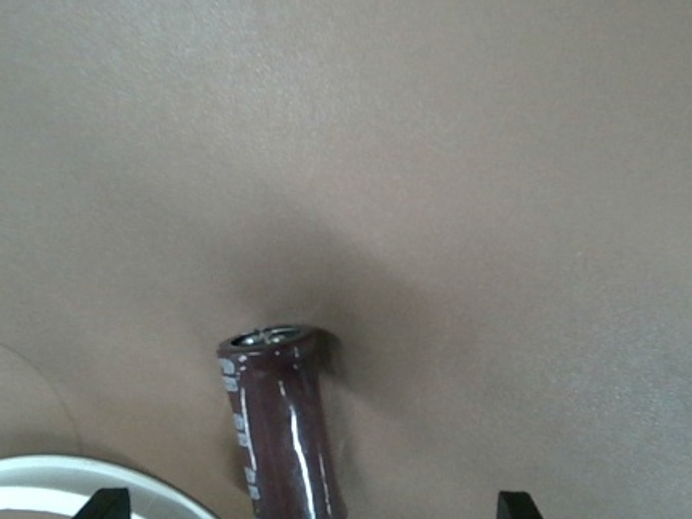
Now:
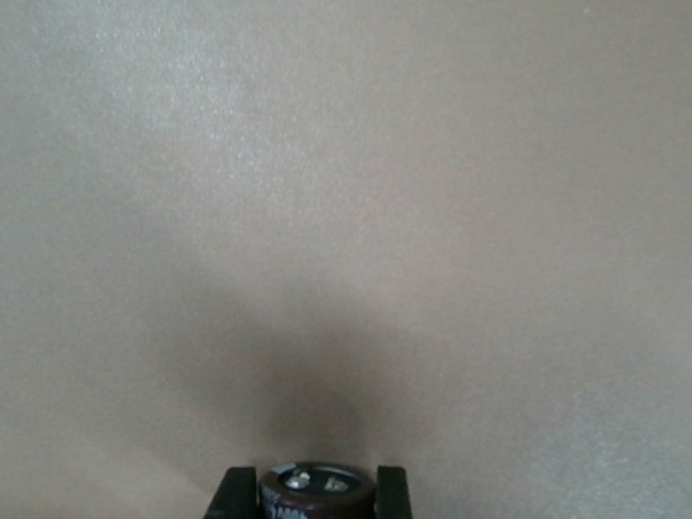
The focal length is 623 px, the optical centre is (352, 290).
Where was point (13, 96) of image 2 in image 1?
[54, 40]
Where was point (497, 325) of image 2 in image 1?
[502, 200]
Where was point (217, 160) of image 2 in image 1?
[238, 78]
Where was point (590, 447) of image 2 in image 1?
[594, 301]
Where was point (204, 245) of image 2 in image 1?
[236, 155]
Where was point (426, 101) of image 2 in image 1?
[421, 1]
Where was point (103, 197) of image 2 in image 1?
[143, 122]
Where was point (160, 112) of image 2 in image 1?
[184, 39]
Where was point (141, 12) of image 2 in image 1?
out of view
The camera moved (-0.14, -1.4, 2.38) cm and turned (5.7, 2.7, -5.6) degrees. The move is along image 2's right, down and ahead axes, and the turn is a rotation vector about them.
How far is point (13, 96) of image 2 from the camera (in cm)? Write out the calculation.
Same point in image 1: (54, 40)
Lens distortion: small
With the camera's turn undone = (54, 40) rotated by (-5.7, -2.7, 5.6) degrees = (52, 76)
Shift in x = 52 − 13 = 39 px
Pixels from centre = 52 − 352 = -300 px
Depth = (focal length × move right − pixels from centre × move ahead) ÷ shift = (623 × (-0.14) − (-300) × 2.38) ÷ 39 = (-87.22 − (-714)) ÷ 39 = 626.78 ÷ 39 = 16.1 cm
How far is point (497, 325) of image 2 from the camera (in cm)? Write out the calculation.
Same point in image 1: (502, 200)
Lens distortion: small
With the camera's turn undone = (502, 200) rotated by (-5.7, -2.7, 5.6) degrees = (475, 276)
Shift in y = 276 − 325 = -49 px
Pixels from centre = 276 − 290 = -14 px
Depth = (focal length × move down − pixels from centre × move ahead) ÷ shift = (623 × (-1.4) − (-14) × 2.38) ÷ (-49) = (-872.2 − (-33.32)) ÷ (-49) = -838.88 ÷ (-49) = 17.1 cm
